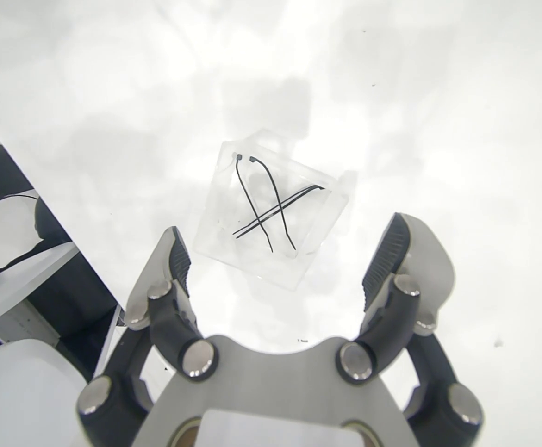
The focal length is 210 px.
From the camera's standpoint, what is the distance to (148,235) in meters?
0.22

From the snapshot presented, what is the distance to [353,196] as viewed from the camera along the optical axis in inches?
6.96

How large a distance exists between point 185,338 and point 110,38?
215mm

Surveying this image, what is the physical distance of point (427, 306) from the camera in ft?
0.24

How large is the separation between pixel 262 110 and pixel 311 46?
0.177ft

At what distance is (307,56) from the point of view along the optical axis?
5.54 inches

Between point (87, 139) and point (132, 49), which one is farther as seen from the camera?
point (87, 139)

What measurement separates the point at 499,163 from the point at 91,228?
1.238ft

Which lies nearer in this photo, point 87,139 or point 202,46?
point 202,46

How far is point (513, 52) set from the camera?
0.12 m

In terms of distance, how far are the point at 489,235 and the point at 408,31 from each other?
0.18 meters

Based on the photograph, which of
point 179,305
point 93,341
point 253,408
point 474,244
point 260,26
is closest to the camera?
point 253,408

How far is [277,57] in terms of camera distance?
0.471 ft

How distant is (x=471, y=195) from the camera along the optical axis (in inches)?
6.40

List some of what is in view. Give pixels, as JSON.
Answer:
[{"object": "clear tray", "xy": [334, 191]}]

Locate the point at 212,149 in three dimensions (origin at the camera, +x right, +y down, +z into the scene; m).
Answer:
(-0.051, -0.065, 0.177)

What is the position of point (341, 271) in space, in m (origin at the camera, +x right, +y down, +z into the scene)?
(0.073, 0.048, 0.209)

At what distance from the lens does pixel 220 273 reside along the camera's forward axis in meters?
0.23
